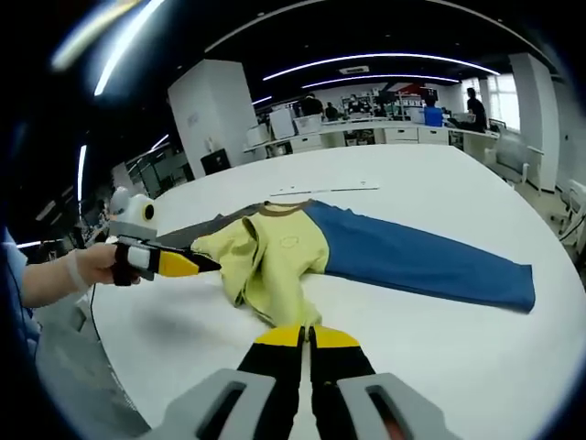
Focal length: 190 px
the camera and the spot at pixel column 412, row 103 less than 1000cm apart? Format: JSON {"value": true}
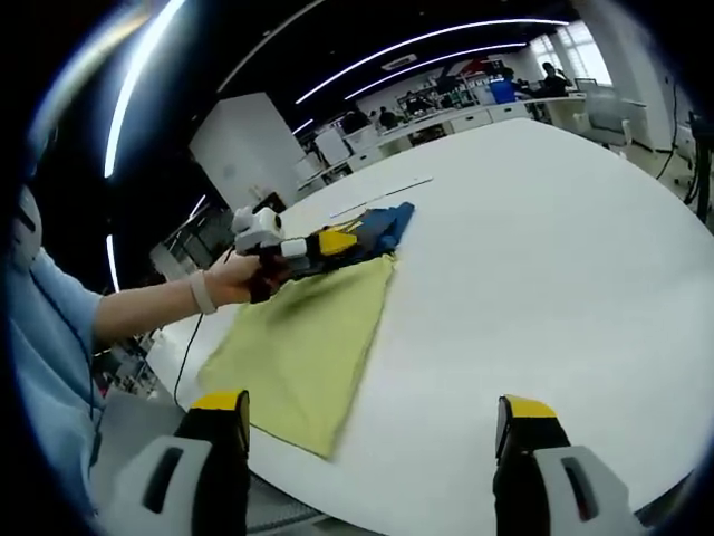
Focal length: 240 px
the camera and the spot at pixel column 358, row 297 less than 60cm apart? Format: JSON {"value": true}
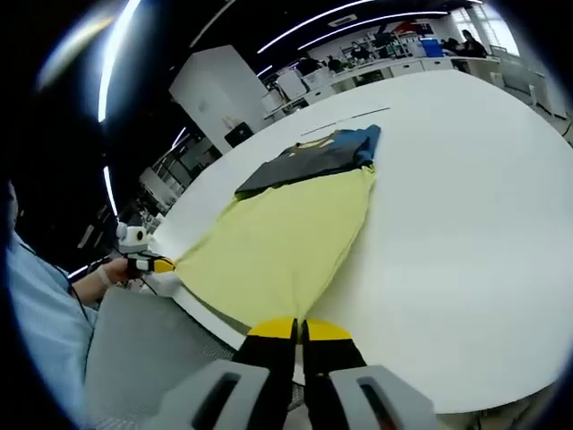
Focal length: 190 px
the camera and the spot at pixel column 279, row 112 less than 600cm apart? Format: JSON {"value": true}
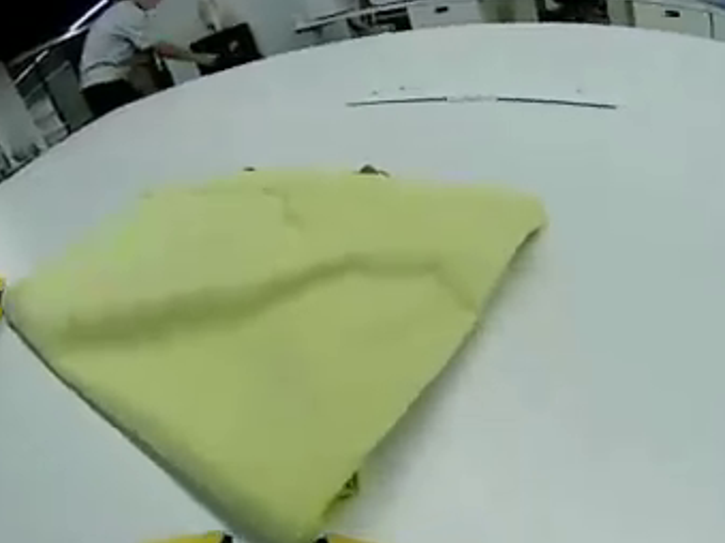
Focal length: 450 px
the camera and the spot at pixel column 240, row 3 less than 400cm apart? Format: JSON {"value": true}
